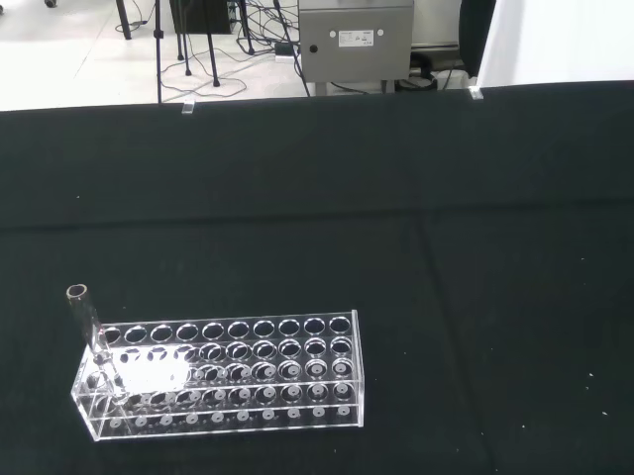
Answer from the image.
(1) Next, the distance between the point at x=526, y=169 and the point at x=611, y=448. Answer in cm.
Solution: 44.6
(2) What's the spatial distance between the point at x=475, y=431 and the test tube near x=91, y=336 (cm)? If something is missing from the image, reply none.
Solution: 35.5
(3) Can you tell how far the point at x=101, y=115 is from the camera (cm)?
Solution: 104.1
